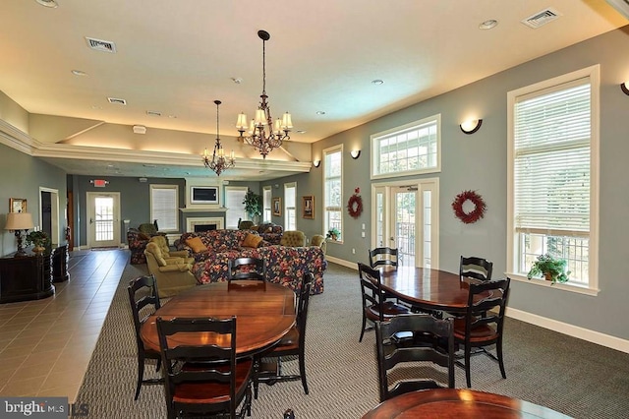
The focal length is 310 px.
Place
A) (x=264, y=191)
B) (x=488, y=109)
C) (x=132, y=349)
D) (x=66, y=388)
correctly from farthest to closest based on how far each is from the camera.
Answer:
(x=264, y=191) > (x=488, y=109) > (x=132, y=349) > (x=66, y=388)

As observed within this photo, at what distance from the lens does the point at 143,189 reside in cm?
1223

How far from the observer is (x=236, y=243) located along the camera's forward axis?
8.16 meters

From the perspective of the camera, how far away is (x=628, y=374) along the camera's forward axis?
295 centimetres

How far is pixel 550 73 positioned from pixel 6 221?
8533 mm

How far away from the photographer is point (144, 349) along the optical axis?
8.16ft

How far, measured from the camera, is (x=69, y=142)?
697 cm

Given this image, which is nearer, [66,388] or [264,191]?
[66,388]

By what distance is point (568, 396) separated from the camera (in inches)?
103

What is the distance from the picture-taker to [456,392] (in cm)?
143

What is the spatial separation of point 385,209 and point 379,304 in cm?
396

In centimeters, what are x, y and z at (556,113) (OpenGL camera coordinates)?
(310, 123, -403)

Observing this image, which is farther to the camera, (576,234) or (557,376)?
(576,234)

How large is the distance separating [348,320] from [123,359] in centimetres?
271

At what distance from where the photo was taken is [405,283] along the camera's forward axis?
133 inches

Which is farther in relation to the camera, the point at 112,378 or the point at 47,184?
the point at 47,184

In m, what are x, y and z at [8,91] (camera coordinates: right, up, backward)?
(-5.22, 2.00, -5.37)

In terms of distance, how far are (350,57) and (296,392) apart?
12.9 ft

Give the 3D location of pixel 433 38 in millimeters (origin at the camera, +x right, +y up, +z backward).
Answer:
(1397, 1996, -3686)

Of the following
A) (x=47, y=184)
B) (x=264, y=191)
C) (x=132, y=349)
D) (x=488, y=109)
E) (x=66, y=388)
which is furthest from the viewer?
(x=264, y=191)

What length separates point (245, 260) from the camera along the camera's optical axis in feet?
12.4

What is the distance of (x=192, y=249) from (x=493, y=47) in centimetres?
687

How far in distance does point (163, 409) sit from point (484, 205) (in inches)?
188
